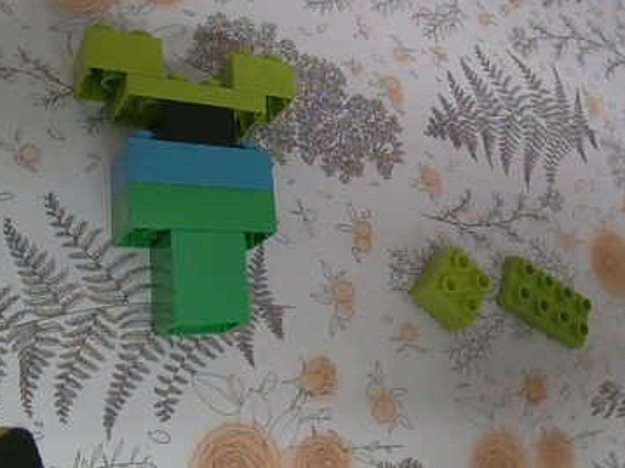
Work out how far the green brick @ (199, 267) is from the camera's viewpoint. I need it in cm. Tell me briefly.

The depth of the green brick @ (199, 267) is 27.3 centimetres.

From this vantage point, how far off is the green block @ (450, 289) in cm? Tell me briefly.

The distance between the lens and the green block @ (450, 289) is 35.3 centimetres.

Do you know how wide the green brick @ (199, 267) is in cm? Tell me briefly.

The green brick @ (199, 267) has a width of 3.9 centimetres.

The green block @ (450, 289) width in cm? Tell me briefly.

A gripper closing on the green block @ (450, 289) needs an opening of about 3.6 centimetres.

